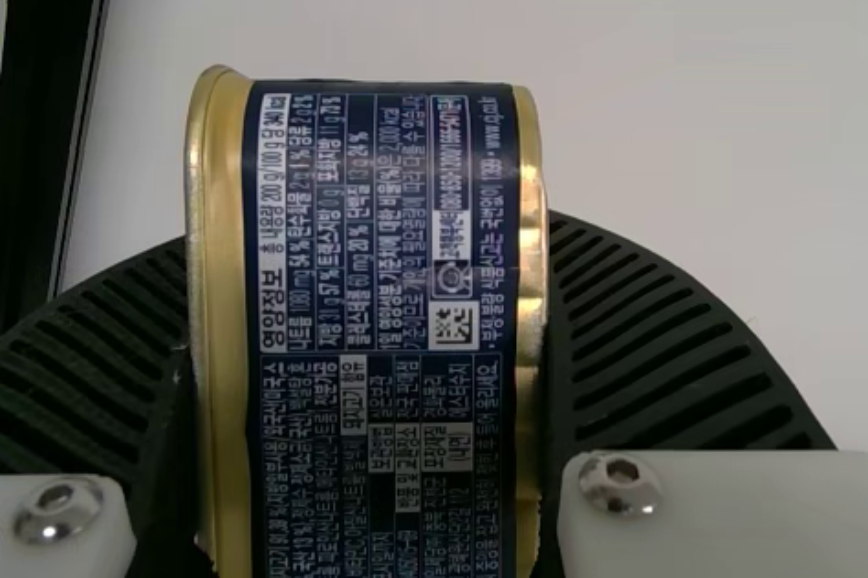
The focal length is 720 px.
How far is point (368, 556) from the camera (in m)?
0.100
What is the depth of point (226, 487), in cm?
9.7
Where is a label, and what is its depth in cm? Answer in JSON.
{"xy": [379, 187], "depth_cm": 9.7}
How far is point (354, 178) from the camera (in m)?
0.096
